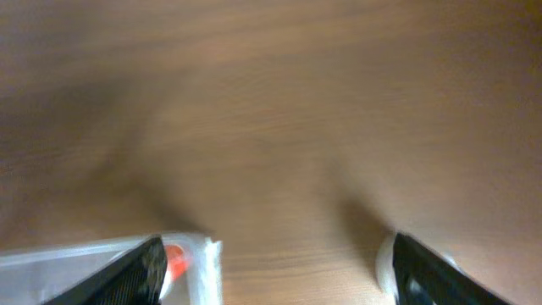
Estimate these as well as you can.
What's the remaining forward stroke to the container at (40, 272)? A rough figure will do. Answer in a sentence.

Counting only the direction the gripper points, the container at (40, 272) is ahead of the jaw tips by 16 centimetres.

You're looking through the wrist camera. How would you move to aim straight at the container at (40, 272)? A rough figure will do. Answer in a sentence.

Depth aside, aligning with the container at (40, 272) needs a move of 27 centimetres to the left and 19 centimetres down.

